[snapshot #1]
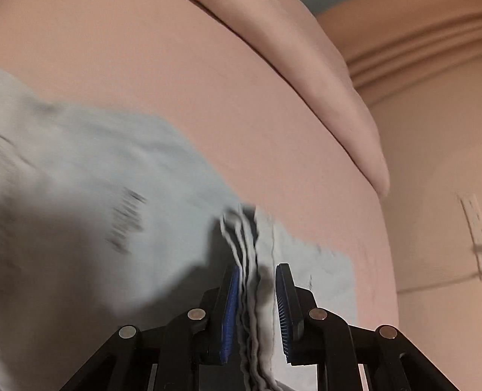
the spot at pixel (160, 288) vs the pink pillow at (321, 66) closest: The spot at pixel (160, 288).
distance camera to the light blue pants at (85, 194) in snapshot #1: 11 cm.
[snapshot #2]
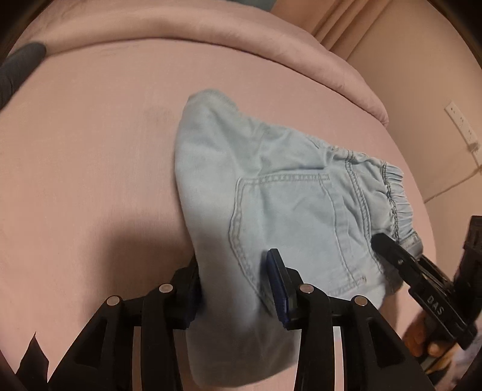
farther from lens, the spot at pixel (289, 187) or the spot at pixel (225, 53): The spot at pixel (225, 53).
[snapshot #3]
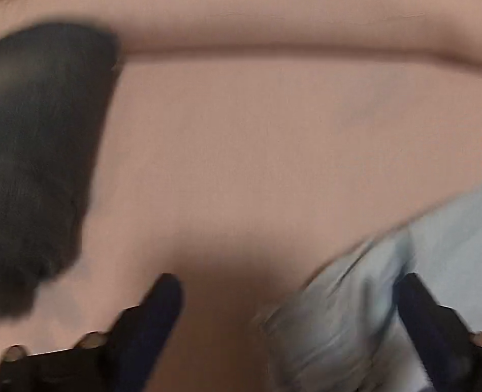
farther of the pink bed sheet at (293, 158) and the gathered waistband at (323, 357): The pink bed sheet.
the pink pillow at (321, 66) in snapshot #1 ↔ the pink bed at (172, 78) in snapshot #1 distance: 33 cm.
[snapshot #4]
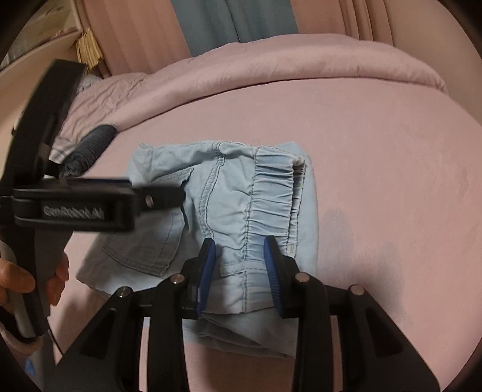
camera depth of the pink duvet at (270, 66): 38 cm.
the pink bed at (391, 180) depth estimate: 14 cm.
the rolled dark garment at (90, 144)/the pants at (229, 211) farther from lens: The rolled dark garment.
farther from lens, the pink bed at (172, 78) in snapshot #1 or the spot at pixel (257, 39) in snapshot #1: The spot at pixel (257, 39) in snapshot #1.
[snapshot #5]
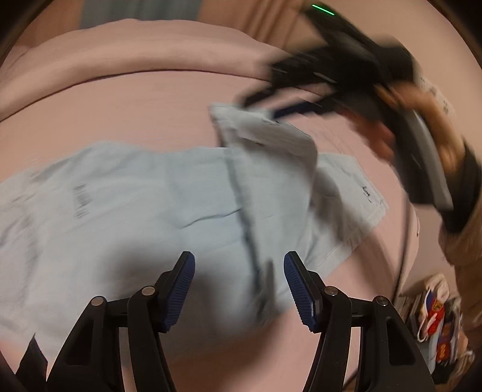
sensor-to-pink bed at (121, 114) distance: 21 cm.
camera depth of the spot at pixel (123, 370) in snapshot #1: 5 cm.
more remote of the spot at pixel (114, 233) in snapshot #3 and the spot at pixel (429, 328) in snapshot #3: The spot at pixel (114, 233) in snapshot #3.
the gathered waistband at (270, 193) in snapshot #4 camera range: 13 cm.
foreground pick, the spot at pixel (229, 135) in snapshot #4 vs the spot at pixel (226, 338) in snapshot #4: The spot at pixel (226, 338) in snapshot #4.
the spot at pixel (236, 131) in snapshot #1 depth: 24 cm.
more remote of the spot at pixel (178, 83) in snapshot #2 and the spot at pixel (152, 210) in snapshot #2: The spot at pixel (178, 83) in snapshot #2.
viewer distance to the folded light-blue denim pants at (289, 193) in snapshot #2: 14 cm.
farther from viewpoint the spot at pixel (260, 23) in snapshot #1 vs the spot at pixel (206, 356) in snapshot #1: The spot at pixel (260, 23) in snapshot #1.
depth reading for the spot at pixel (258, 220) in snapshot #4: 13 cm.
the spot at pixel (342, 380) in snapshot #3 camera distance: 14 cm.
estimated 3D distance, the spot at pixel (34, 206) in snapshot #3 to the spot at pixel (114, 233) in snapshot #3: 6 cm.
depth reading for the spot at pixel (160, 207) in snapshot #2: 13 cm.
